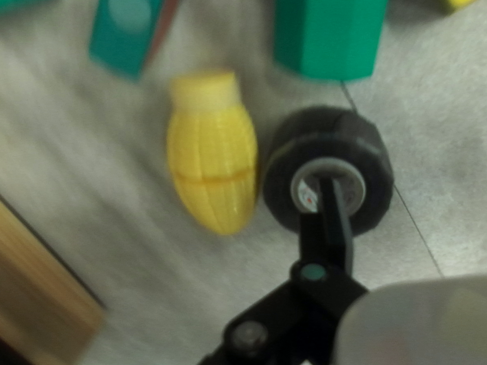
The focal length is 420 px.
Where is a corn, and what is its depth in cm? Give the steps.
Location: (213, 160)
Edges: (166, 153), (257, 153)
Apparent size = 257 - 166 = 91 px
Physical size ~ 3.7 cm
Depth = focal length * physical size / apparent size = 420 * 3.7 / 91 = 17.1 cm
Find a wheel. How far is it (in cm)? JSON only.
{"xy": [323, 145], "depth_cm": 16.4}
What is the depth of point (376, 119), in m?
0.186
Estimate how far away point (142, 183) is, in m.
0.216
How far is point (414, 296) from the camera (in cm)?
7.9
